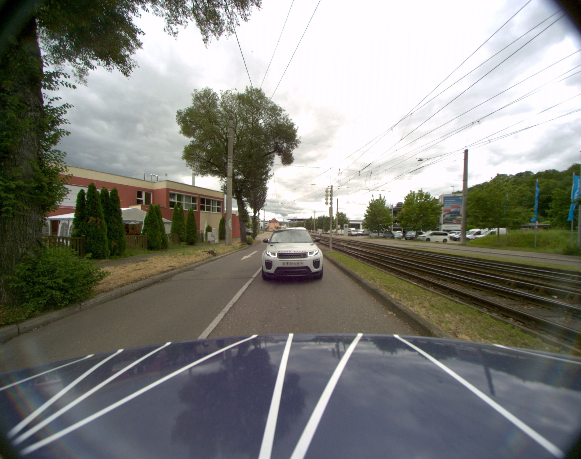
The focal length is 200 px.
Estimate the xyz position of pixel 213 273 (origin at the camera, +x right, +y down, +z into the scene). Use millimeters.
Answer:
(-3170, 1702, 8222)

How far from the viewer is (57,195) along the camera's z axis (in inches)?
151

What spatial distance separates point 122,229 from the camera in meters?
10.7

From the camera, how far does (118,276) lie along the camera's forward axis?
6708mm

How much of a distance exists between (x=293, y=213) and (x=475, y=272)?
5276 cm

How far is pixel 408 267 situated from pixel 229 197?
13.9 metres

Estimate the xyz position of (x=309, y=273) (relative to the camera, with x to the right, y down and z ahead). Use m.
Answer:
(0.51, 1.15, 5.69)

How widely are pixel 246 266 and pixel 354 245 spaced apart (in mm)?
15062

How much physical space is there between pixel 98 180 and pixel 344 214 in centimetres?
6097

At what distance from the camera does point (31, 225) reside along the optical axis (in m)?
3.74

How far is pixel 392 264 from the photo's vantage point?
10.7m

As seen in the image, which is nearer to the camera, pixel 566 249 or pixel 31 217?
pixel 31 217

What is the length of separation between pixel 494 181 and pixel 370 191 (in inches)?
522

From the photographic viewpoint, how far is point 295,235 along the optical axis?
7532 millimetres

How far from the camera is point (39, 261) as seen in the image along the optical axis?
3.90 meters

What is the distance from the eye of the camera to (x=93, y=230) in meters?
9.18

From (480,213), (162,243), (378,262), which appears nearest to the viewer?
(378,262)

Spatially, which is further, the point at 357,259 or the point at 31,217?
the point at 357,259

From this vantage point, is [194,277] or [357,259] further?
[357,259]

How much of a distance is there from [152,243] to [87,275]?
9.74m

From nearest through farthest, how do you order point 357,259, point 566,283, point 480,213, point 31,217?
point 31,217 < point 566,283 < point 357,259 < point 480,213

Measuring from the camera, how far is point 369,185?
20747 mm

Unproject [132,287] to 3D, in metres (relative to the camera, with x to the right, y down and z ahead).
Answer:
(-4.54, 1.58, 5.82)
